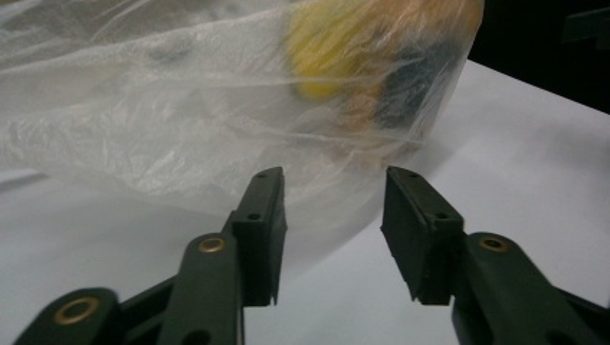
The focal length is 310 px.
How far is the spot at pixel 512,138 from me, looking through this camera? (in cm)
36.2 centimetres
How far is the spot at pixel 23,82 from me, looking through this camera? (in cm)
14.6 centimetres
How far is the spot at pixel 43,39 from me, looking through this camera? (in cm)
15.2 centimetres
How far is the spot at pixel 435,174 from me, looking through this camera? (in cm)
29.0 centimetres
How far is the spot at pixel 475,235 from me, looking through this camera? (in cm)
7.0 centimetres
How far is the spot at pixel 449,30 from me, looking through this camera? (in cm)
22.6 centimetres
